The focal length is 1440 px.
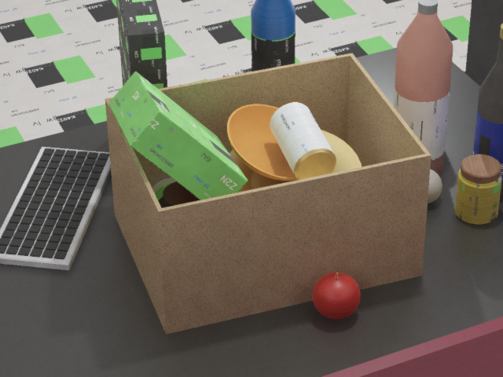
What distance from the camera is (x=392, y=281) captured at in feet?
7.066

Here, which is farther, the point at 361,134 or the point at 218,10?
the point at 218,10

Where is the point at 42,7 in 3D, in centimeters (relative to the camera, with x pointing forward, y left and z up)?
(418.7, 60.9, 52.6)

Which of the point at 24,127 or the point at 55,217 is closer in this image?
the point at 55,217

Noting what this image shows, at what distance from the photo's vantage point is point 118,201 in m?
2.237

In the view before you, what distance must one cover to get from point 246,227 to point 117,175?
0.939 feet

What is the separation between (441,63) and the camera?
2.235 m

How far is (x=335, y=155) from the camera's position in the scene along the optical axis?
2203 mm

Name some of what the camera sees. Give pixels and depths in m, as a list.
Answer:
- can (302,141): 2.108 m
- box (175,140): 1.978 m

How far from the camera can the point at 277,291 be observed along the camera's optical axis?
2.090 metres

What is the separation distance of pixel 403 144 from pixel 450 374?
16.14 inches

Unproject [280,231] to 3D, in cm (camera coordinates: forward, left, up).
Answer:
(202.7, -4.1, -6.0)

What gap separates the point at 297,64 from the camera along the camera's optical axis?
7.354 ft

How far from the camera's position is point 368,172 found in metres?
2.018

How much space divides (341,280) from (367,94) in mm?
324

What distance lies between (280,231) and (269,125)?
0.843ft

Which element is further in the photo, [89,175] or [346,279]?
[89,175]

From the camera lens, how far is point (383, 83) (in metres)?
2.609
